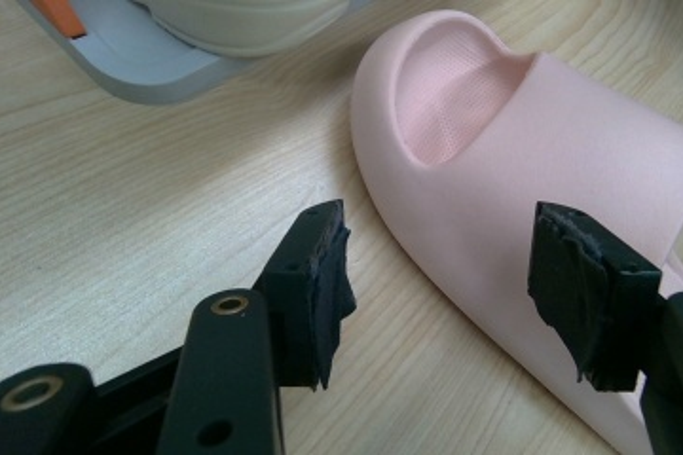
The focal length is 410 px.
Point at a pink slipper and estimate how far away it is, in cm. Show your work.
Pixel: (492, 133)
Edges: (473, 319), (596, 84)
Apparent span = √((596 − 473)² + (319 − 84)²) = 265 px
Actual span ≈ 10.6 cm
Distance from the camera = focal length × actual span / apparent span = 410 × 10.6 / 265 = 16.4 cm
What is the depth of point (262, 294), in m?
0.074
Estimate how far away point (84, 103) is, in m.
0.152
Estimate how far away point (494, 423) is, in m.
0.167
